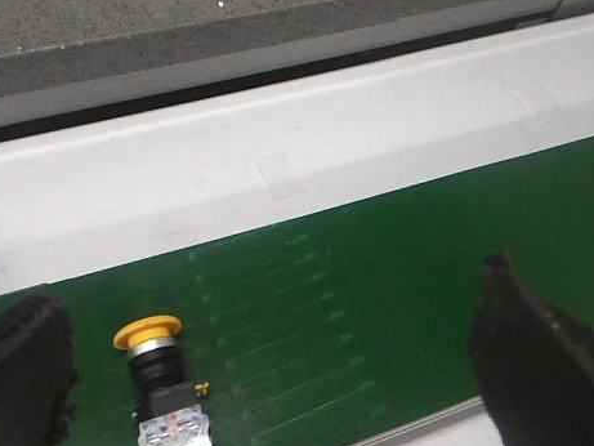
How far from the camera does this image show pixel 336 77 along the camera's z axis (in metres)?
0.602

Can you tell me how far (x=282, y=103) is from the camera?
1.891ft

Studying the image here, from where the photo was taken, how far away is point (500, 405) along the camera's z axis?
10.9 centimetres

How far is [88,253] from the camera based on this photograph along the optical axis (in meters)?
0.472

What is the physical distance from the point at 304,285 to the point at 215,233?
0.113 metres

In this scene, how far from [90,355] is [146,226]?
14.2 cm

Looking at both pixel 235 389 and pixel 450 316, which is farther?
pixel 450 316

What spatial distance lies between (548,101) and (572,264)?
235 millimetres

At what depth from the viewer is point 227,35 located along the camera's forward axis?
0.496 metres

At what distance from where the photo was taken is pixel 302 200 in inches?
20.60

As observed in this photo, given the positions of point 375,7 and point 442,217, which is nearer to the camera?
point 442,217

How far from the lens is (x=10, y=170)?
501 mm

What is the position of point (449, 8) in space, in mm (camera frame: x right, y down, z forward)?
(140, -198, 582)

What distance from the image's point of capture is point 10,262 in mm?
460

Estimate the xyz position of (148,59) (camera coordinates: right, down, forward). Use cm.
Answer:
(-11.7, -12.9, 49.1)

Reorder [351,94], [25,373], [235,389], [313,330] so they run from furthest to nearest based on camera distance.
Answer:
[351,94], [313,330], [235,389], [25,373]

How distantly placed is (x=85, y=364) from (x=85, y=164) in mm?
202

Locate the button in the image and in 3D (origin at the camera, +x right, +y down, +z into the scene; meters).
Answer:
[164, 400], at (-0.072, 0.096, 0.347)
